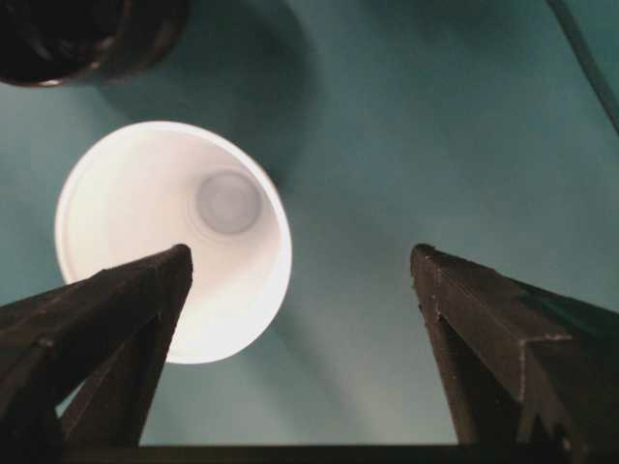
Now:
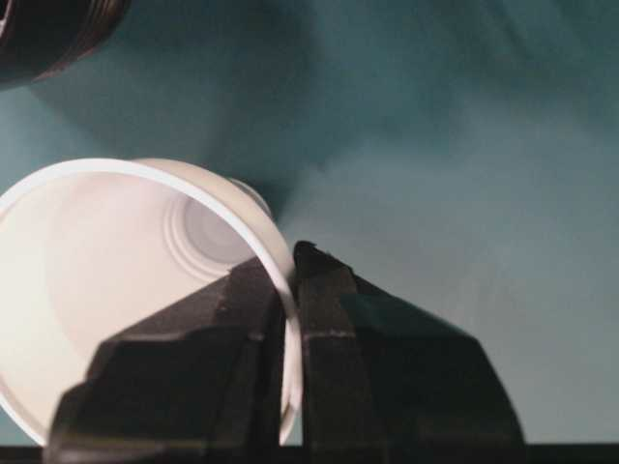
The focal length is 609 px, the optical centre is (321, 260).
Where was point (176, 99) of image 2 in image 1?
[206, 102]
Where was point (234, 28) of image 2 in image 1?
[251, 53]
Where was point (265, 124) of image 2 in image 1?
[269, 122]
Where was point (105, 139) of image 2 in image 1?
hidden
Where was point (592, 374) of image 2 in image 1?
hidden
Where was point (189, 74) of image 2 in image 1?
[216, 85]
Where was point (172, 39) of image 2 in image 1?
[207, 59]
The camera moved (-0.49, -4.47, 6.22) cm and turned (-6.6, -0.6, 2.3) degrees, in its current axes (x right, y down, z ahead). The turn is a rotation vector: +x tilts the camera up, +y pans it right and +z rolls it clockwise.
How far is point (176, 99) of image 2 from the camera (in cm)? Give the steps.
Match in image 1: (206, 102)
Lens distortion: small
Corrected for the turn = (206, 102) rotated by (6.6, 0.6, -2.3) degrees = (201, 30)
Shift in y = 30 - 99 = -69 px
Pixels from centre = 30 - 260 = -230 px
Depth = (focal length × move down - pixels from centre × move ahead) / shift = (609 × (-4.47) - (-230) × 6.22) / (-69) = (-2722.23 - (-1430.6)) / (-69) = -1291.63 / (-69) = 18.7 cm
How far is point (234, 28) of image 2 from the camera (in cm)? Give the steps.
Match in image 1: (251, 53)
Lens distortion: small
Corrected for the turn = (251, 53) rotated by (6.6, 0.6, -2.3) degrees = (244, -25)
Shift in y = -25 - 28 = -53 px
Pixels from centre = -25 - 260 = -285 px
Depth = (focal length × move down - pixels from centre × move ahead) / shift = (609 × (-4.47) - (-285) × 6.22) / (-53) = (-2722.23 - (-1772.7)) / (-53) = -949.53 / (-53) = 17.9 cm
